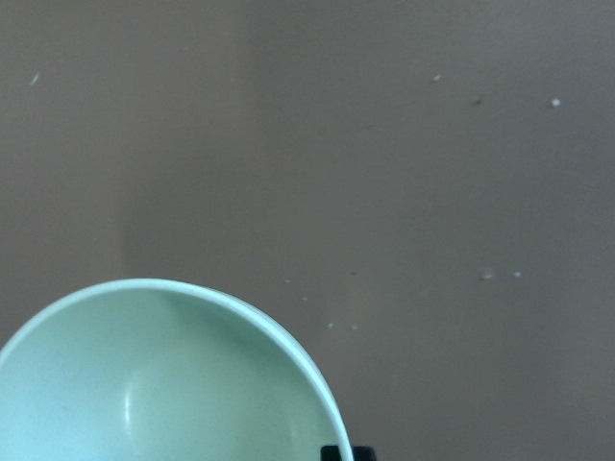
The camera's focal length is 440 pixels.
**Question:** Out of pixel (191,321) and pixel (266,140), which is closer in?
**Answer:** Pixel (191,321).

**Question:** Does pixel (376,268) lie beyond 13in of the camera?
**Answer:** No.

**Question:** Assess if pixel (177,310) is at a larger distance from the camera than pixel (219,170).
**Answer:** No.

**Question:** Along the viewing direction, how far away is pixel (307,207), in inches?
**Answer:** 10.4in.

